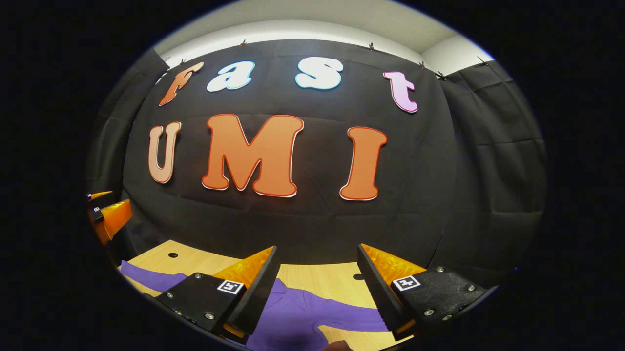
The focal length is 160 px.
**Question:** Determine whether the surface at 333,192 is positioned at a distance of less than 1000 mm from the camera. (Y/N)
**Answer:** Y

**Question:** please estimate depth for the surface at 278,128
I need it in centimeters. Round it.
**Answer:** The depth is 49 cm.

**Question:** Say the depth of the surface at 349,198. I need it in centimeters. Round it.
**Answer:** Roughly 57 cm from the viewpoint.

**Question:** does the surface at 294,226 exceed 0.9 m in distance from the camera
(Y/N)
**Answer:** N

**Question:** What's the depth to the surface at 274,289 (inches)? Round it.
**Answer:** Roughly 15 in.

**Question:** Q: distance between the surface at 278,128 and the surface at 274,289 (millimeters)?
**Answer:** Around 626 mm.

